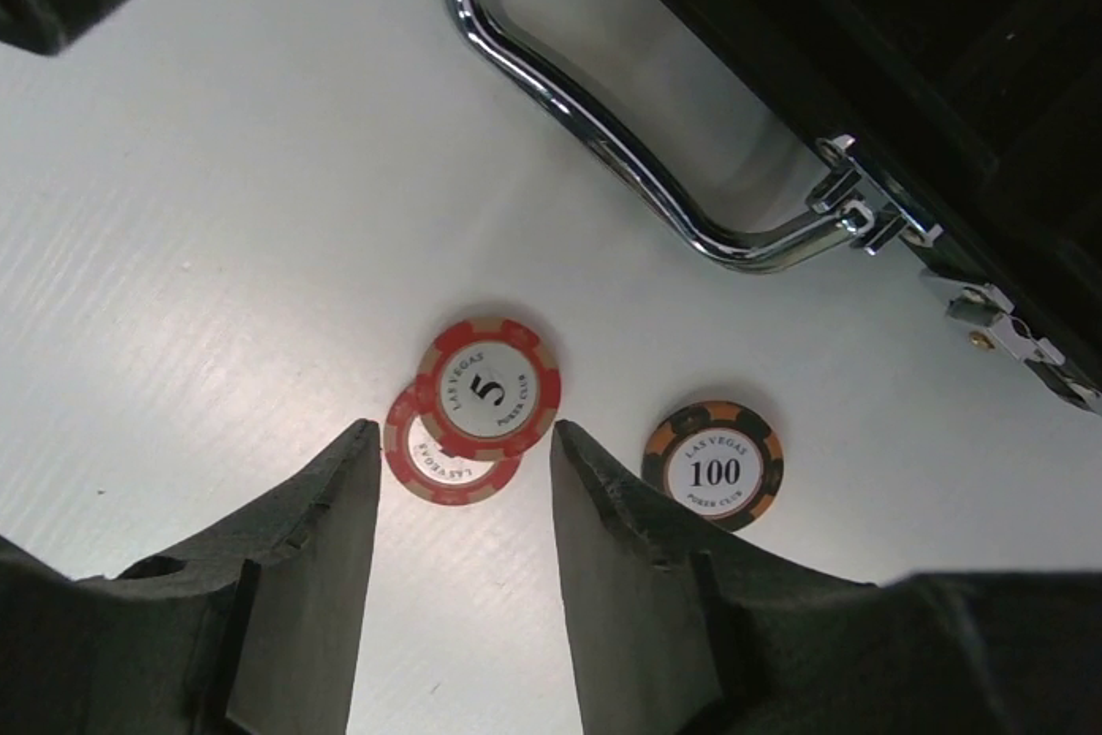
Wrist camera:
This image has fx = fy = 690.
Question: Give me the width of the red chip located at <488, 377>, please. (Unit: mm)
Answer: 40

